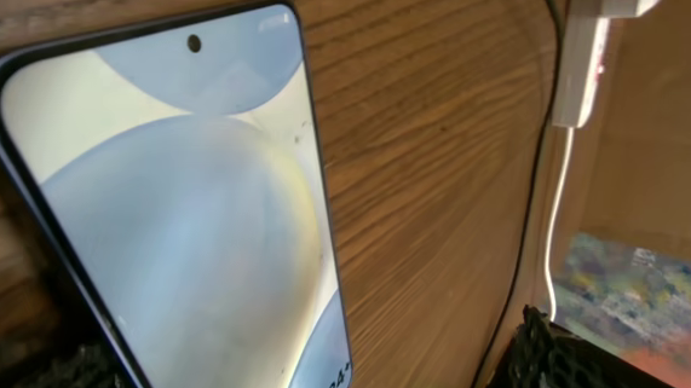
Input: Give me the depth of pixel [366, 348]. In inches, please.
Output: 7.7 inches
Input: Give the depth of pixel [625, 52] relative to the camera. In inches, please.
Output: 25.9 inches
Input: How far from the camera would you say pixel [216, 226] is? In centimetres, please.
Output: 9.9 centimetres
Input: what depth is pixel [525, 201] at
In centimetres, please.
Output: 38.4 centimetres
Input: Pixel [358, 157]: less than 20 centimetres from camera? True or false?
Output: true
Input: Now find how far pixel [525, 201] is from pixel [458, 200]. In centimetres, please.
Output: 17.4 centimetres
